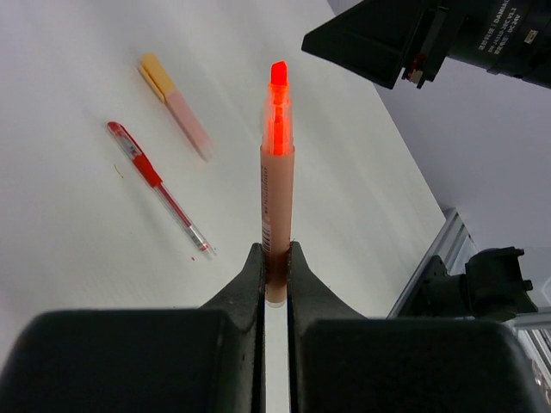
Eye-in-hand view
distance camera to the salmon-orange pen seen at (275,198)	4.5 in
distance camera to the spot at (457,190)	29.4 in
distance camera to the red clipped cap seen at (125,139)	11.5 in
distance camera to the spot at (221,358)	1.4 in
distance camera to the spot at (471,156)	27.8 in
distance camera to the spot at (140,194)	11.4 in
